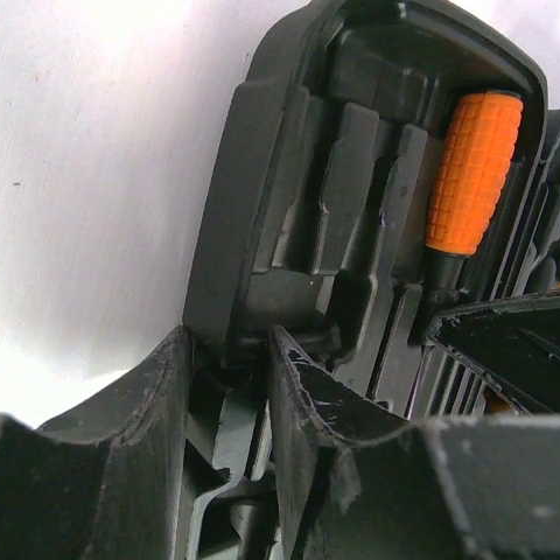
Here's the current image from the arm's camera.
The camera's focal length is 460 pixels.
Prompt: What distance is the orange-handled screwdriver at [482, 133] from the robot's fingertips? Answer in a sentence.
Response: The separation between the fingertips and the orange-handled screwdriver measures 120 millimeters.

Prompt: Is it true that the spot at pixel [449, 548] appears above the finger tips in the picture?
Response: No.

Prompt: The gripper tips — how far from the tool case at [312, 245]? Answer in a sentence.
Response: The tool case at [312, 245] is located 41 millimeters from the end effector's fingertips.

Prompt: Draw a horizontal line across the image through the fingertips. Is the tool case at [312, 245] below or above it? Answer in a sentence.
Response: In the image, the tool case at [312, 245] is above the fingertips.

